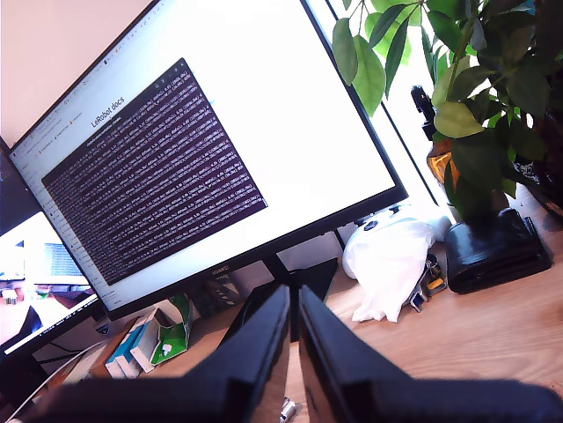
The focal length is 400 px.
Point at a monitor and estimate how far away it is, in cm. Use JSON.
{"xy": [212, 144], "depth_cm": 49.1}
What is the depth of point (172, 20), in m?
0.45
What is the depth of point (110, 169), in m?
0.58
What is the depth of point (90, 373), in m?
0.74
